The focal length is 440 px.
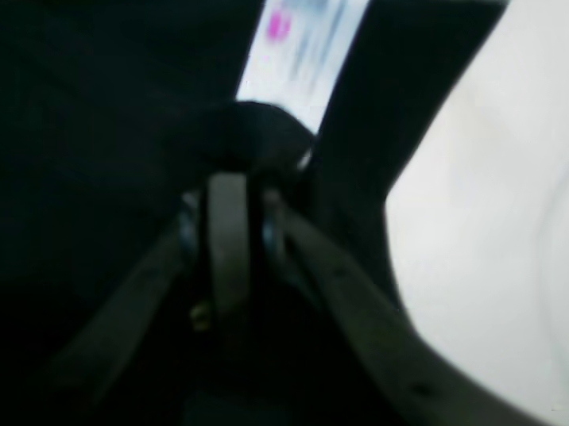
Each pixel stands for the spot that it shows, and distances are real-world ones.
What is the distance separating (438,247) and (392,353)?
15.9 centimetres

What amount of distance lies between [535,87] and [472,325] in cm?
12.0

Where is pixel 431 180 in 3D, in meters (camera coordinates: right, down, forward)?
(0.067, -0.015, 0.210)

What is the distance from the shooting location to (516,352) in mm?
226

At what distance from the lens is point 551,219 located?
9.14 inches

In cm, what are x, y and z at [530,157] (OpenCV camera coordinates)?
(12.0, -2.7, 22.8)

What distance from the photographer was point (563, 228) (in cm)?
23.4

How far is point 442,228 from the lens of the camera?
21.3 centimetres

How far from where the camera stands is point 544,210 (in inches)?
9.08

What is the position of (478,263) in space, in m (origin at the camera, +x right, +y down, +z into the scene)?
(0.094, 0.025, 0.220)

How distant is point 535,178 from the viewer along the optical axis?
0.750 ft

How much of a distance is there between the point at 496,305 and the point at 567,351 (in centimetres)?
5.2

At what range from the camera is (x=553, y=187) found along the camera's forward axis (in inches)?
9.13

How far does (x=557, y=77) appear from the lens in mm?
230

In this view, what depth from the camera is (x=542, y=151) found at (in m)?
0.229

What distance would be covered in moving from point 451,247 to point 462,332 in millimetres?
43
